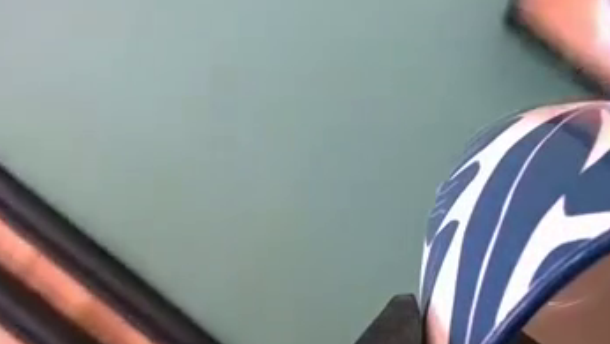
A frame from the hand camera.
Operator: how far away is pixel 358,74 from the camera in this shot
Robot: 318mm
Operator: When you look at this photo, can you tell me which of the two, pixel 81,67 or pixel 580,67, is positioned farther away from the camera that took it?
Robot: pixel 81,67
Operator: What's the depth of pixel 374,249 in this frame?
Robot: 316mm
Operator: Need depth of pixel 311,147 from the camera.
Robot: 326mm
